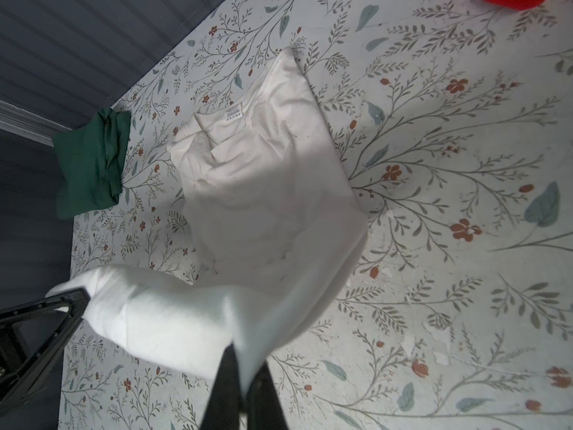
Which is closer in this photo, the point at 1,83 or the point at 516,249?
the point at 516,249

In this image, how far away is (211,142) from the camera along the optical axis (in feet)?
1.292

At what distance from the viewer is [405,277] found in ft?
0.853

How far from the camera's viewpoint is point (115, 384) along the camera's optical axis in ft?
1.355

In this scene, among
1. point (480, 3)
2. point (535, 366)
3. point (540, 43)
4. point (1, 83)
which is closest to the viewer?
point (535, 366)

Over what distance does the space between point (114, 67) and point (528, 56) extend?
68.2 centimetres

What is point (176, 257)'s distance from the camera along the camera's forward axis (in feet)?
1.303

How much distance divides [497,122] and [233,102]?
312 mm

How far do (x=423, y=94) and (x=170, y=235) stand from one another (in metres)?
0.381

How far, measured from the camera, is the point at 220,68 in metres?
0.426

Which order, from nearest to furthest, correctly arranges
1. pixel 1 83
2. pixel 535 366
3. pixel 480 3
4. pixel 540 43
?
pixel 535 366
pixel 540 43
pixel 480 3
pixel 1 83

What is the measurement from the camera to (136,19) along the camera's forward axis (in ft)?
1.524

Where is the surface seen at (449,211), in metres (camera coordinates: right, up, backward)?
(0.138, 0.003, -0.255)

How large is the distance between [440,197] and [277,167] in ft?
0.555

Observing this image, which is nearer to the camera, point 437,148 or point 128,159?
point 437,148

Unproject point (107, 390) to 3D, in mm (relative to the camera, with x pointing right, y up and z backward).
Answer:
(-317, -290, -420)

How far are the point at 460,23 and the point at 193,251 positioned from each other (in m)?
0.394

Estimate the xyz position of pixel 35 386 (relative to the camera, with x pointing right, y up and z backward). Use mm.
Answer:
(-199, -128, -179)

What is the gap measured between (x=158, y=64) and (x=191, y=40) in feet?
0.330

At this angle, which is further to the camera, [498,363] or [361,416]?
[361,416]

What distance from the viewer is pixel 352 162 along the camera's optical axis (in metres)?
0.300

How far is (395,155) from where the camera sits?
0.928ft

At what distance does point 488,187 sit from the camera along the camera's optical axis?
24.7cm
